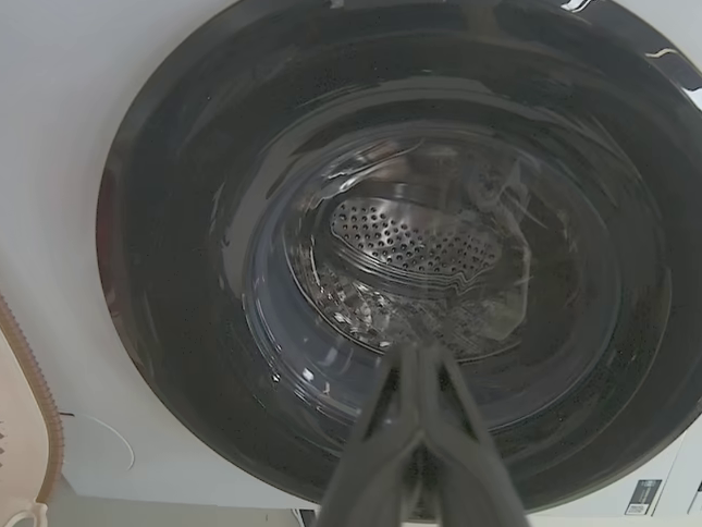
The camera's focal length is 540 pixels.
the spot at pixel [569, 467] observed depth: 0.447 m
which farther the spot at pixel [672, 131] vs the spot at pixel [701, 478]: The spot at pixel [701, 478]
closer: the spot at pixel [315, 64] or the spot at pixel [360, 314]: The spot at pixel [315, 64]
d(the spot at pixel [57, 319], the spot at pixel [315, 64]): 0.342 m
